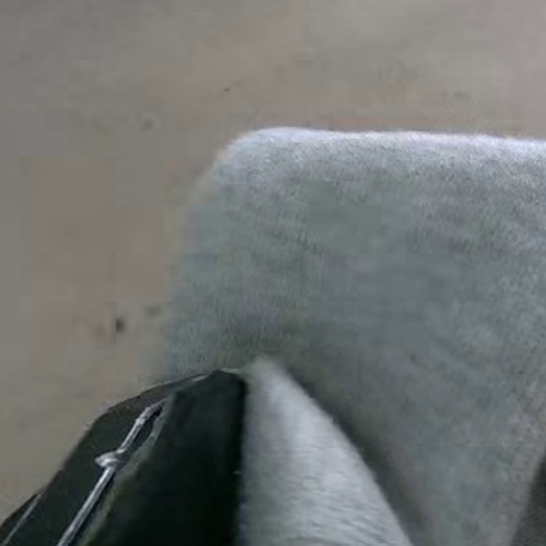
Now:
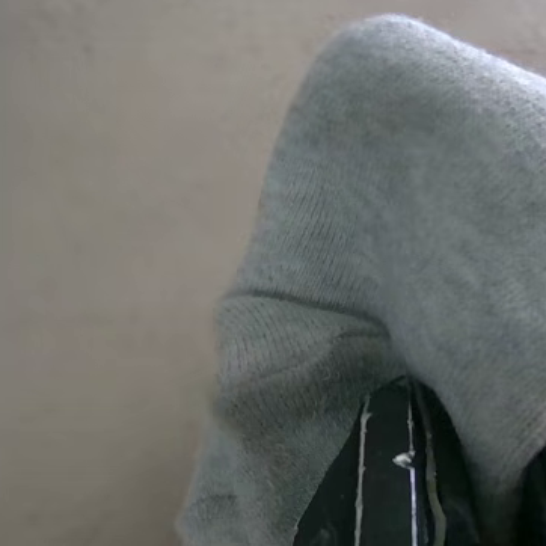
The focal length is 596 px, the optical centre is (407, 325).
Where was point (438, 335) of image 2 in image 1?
moved
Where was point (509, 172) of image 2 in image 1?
moved
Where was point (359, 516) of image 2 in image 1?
on the gripper
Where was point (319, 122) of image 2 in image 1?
moved
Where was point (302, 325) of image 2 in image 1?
moved
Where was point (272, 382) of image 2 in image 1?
moved
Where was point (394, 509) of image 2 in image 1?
on the gripper
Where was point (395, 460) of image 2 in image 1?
on the gripper
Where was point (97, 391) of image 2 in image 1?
out of view
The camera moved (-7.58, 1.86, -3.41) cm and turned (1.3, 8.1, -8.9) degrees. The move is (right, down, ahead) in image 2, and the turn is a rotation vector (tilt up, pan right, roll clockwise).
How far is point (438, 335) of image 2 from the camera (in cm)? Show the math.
In image 1: it moved, so can't triangulate
Estimated depth ≈ 8.0 cm
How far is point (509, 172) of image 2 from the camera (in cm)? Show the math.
In image 1: it moved, so can't triangulate
Estimated depth ≈ 7.6 cm
